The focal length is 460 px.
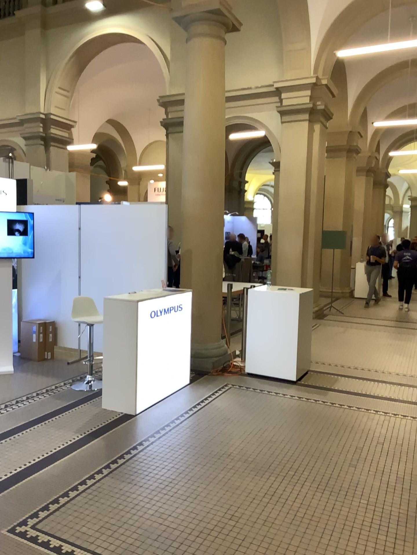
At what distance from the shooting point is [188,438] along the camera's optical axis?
358 cm

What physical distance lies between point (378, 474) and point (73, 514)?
6.38ft

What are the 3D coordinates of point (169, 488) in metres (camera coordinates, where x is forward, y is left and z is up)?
(2.86, 0.25, -1.31)

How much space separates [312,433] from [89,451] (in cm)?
174

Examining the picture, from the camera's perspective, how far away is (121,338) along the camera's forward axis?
4.10m

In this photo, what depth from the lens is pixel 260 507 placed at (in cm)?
269

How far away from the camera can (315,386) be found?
4828 millimetres

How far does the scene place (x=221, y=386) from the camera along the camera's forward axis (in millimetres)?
4816

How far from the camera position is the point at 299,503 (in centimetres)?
275

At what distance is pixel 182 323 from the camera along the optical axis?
15.7 feet

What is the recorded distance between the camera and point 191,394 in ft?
14.9

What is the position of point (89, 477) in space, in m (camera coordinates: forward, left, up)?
(2.96, 0.77, -1.29)

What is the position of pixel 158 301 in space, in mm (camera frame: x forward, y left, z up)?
(4355, 479, -240)

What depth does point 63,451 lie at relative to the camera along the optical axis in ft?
10.9

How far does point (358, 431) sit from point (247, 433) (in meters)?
0.92

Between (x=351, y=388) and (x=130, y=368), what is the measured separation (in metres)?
2.27
